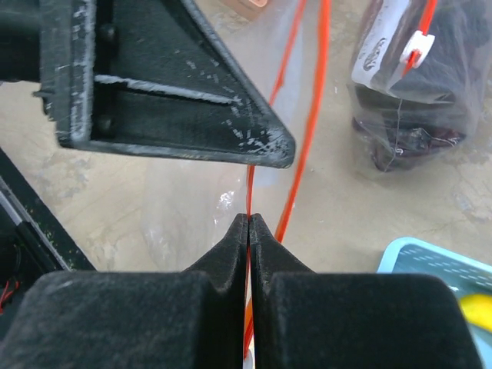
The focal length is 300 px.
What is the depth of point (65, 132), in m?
0.094
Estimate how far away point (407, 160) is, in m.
0.295
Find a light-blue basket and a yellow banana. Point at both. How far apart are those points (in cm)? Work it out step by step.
Light-blue basket: at (467, 276), depth ~ 27.6 cm
Yellow banana: at (475, 305), depth ~ 27.8 cm
Gap in the image plane ~ 2.9 cm
Depth gap = 27.8 - 27.6 = 0.2 cm
Straight-line distance = sqrt(gap in the image plane**2 + depth gap**2) = sqrt(2.9**2 + 0.2**2) = 2.9 cm
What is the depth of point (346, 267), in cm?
33.2
